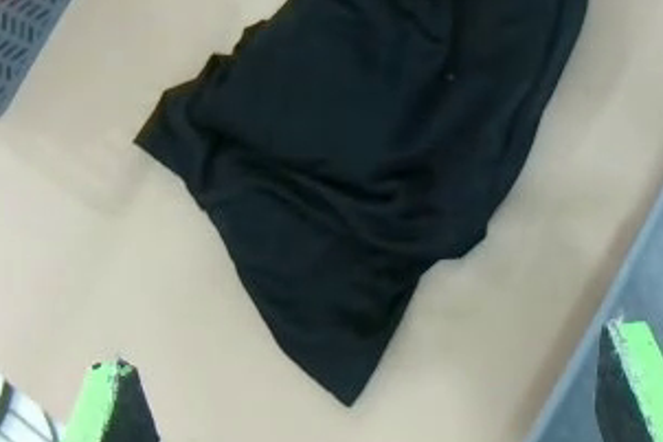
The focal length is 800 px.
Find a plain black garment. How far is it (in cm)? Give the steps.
Location: (352, 148)
Endpoints: (286, 4), (515, 175)
Size in pixels = sqrt((515 - 286)^2 + (175 - 4)^2) = 286 px
Real size: about 18.9 cm
Distance from the camera = focal length * real size / size in pixels = 800 * 18.9 / 286 = 52.9 cm
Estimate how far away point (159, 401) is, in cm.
53.4
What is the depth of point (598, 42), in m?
0.521
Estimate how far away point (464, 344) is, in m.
0.509
